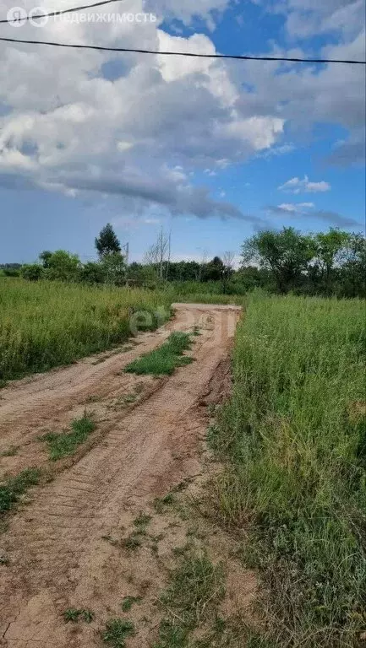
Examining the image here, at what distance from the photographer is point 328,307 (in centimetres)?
1380

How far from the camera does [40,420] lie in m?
4.84

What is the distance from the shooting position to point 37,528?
2979mm

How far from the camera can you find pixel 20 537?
9.48 ft

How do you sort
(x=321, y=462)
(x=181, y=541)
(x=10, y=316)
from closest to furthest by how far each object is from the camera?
(x=181, y=541), (x=321, y=462), (x=10, y=316)

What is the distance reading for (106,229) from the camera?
50.7 metres

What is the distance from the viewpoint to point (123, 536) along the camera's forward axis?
9.78 feet

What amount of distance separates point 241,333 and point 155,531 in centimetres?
573

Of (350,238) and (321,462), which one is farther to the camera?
(350,238)

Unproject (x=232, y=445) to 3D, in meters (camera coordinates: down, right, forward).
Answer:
(1.16, 0.47, 4.34)

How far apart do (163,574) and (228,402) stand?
2.78 metres

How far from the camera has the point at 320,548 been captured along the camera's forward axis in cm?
282

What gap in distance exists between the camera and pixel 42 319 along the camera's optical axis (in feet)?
27.9

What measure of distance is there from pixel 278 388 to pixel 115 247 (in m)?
46.1

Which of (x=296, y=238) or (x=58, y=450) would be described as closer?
(x=58, y=450)

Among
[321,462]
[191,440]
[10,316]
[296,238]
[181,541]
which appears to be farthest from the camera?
[296,238]

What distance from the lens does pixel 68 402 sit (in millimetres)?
5477

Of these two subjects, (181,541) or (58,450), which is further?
(58,450)

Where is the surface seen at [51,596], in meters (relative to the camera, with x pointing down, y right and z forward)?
(1.47, -0.71, 2.45)

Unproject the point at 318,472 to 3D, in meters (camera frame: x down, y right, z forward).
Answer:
(1.12, 1.01, 3.41)

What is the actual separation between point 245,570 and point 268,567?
0.14 m

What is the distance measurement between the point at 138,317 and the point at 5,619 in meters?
9.29

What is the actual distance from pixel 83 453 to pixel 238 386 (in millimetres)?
2146
